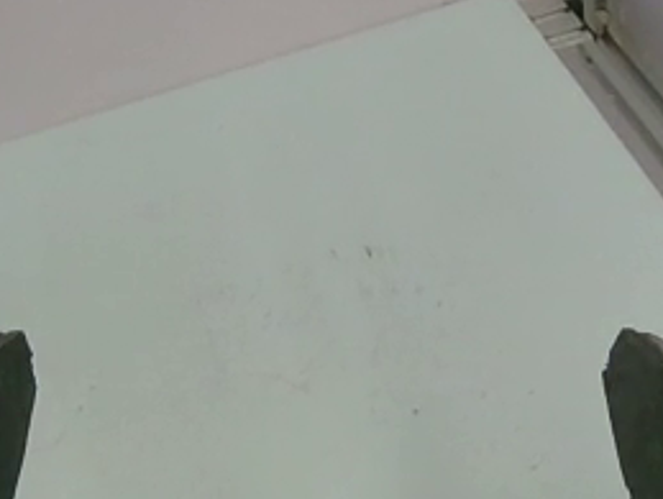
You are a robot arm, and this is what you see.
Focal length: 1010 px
point (298, 433) vs point (398, 241), which is further away
A: point (298, 433) B: point (398, 241)
-> B
Less than 30 centimetres between the lens and point (200, 149)?
A: No B: Yes
-> A
Give me the range from the camera to point (459, 88).
A: 69.3 centimetres B: 126.6 centimetres C: 231.1 centimetres
-> A
Compute the depth of point (55, 47) in camera coordinates.
A: 765.5 centimetres B: 72.3 centimetres C: 348.6 centimetres D: 158.8 centimetres
-> B
